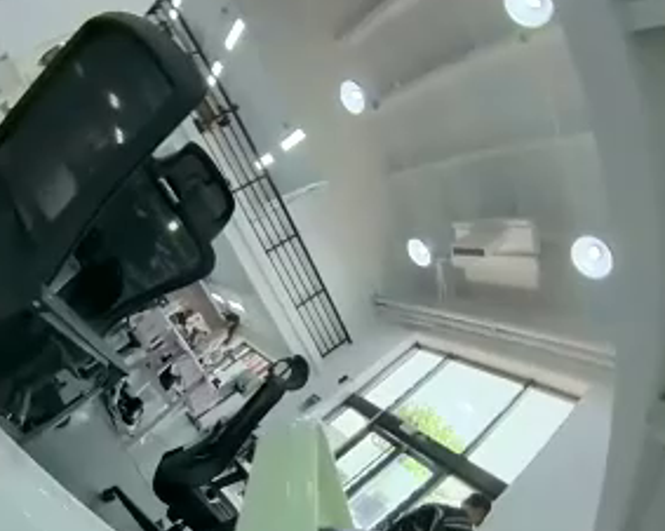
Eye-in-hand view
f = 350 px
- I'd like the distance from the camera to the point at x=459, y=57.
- 493.1 cm
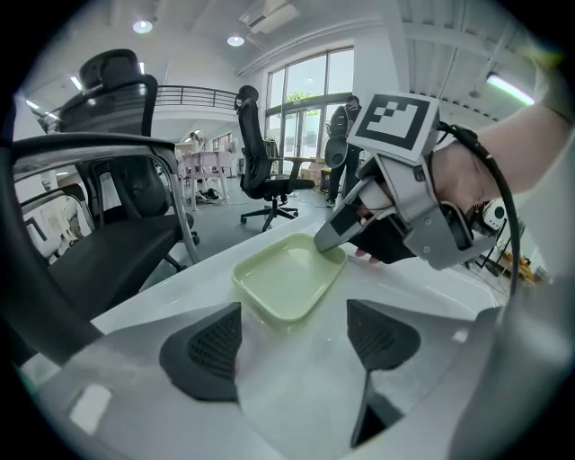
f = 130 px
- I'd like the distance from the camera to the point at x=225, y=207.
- 165.6 cm
